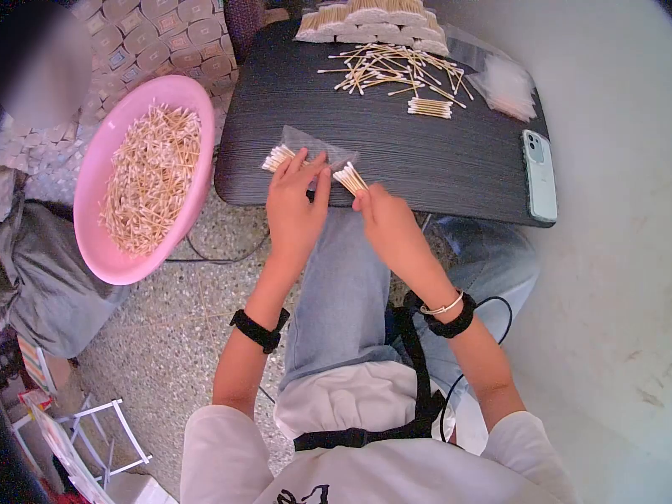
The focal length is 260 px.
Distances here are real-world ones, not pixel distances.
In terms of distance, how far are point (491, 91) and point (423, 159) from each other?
21.9 centimetres

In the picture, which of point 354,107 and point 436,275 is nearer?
point 436,275

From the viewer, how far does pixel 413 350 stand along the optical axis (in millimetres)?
433

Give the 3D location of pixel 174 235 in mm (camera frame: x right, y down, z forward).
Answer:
(-216, -24, 294)

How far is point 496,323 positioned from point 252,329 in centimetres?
43.0

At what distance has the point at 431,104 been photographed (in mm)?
336

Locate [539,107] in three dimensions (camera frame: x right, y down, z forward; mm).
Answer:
(388, -300, 330)

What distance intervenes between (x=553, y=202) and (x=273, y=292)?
47.7 cm

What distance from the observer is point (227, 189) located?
13.40 inches

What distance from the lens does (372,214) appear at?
274 mm

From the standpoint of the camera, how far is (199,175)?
0.295 meters

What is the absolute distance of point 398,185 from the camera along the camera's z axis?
330 millimetres

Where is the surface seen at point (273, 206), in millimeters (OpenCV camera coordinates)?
(-73, -53, 289)

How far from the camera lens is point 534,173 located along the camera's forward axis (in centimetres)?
32.9

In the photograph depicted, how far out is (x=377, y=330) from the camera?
1.343 ft

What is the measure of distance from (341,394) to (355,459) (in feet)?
0.434

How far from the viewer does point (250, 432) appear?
0.692ft

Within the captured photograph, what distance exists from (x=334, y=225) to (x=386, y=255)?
12.8cm

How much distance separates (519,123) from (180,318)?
1.121 m
